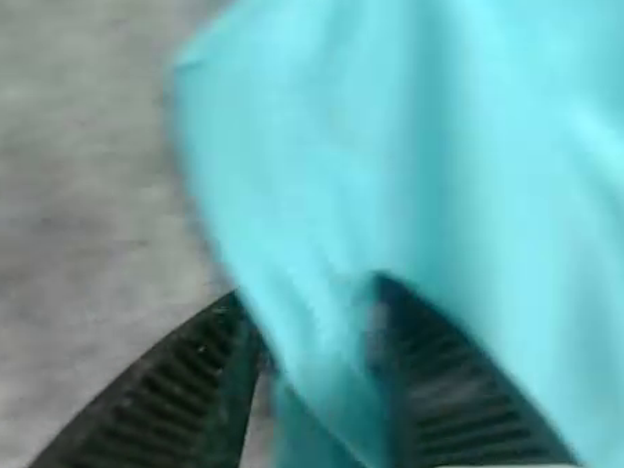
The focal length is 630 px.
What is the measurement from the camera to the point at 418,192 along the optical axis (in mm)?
117

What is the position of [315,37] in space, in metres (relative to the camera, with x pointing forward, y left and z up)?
(0.107, -0.001, 0.034)

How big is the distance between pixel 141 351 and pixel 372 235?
0.049 metres

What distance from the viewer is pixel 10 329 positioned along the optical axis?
0.117 meters

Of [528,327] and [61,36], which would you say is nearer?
[61,36]

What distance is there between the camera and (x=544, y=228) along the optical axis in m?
0.118

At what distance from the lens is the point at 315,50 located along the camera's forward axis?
0.355 feet

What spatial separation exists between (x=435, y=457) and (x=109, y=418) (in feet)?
0.153

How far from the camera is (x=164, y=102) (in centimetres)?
9.7

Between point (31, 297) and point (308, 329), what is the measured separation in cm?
5.0

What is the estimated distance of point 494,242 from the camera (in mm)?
117

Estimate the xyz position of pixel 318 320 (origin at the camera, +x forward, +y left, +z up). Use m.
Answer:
(0.118, -0.001, -0.016)

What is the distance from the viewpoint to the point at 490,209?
11.6 cm

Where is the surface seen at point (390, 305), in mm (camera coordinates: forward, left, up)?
(117, -15, -13)

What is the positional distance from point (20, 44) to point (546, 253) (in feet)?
0.318

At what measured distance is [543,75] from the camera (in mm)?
112

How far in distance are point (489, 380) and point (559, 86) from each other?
55mm

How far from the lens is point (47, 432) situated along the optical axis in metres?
0.129

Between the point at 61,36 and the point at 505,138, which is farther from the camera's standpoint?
the point at 505,138
